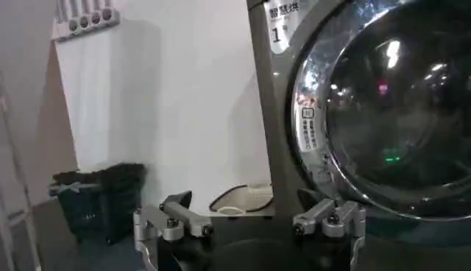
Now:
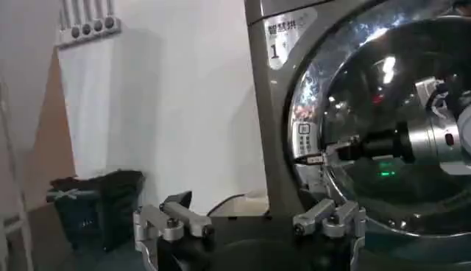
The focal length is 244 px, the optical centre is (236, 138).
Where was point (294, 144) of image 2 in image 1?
[297, 132]
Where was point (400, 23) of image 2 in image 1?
[407, 0]
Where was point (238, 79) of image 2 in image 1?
[239, 70]
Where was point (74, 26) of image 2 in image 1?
[72, 19]
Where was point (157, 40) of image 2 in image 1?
[156, 31]
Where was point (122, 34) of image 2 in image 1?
[120, 26]
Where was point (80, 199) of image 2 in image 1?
[83, 192]
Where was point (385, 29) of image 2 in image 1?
[392, 8]
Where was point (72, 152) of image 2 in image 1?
[74, 147]
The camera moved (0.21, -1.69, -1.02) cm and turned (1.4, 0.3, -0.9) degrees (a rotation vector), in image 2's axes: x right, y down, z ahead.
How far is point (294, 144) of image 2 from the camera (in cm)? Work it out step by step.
Match in image 1: (297, 132)
Lens distortion: small
With the camera's turn undone = (297, 132) rotated by (-1.4, -0.3, 0.9) degrees = (296, 139)
Parallax in y = 139 - 144 = -5 px, too small to triangulate
Depth: about 58.0 cm
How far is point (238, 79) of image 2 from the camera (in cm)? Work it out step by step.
Match in image 1: (239, 70)
Lens distortion: small
With the camera's turn undone = (239, 70) rotated by (-1.4, -0.3, 0.9) degrees = (239, 76)
Parallax in y = 76 - 79 = -3 px, too small to triangulate
Depth: about 143.9 cm
